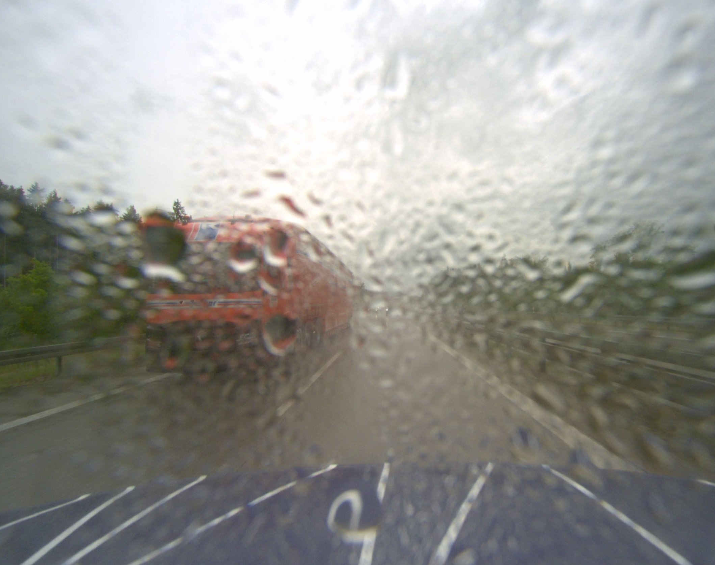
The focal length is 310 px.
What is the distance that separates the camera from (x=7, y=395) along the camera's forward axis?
7.18 m

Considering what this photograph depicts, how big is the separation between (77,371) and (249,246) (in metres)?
7.66

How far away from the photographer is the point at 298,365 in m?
8.64

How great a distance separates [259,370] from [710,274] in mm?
24589

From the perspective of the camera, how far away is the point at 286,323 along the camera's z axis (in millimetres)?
7988

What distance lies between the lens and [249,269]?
7.60m

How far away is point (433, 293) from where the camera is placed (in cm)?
350

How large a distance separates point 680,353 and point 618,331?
7.59 meters

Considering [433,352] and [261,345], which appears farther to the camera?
[433,352]

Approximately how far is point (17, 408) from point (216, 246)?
14.7ft

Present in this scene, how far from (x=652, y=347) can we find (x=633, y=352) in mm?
1732

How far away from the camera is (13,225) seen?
63.8 m

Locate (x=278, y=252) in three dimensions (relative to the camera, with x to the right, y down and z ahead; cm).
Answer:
(-190, -72, 791)

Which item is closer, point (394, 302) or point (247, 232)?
point (247, 232)

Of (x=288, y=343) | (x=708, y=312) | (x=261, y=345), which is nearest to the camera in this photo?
(x=261, y=345)

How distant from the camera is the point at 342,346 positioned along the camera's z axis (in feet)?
38.4

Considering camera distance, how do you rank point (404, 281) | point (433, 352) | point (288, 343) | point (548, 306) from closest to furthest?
point (404, 281) → point (288, 343) → point (433, 352) → point (548, 306)

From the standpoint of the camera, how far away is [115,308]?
48.5ft

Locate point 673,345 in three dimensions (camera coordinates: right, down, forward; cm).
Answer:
(1231, 243, 1065)

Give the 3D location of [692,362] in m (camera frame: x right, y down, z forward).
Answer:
(9.63, 2.27, 7.75)

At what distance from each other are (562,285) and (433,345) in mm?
28714

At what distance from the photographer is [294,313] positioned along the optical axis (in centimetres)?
875

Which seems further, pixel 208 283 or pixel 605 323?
pixel 605 323
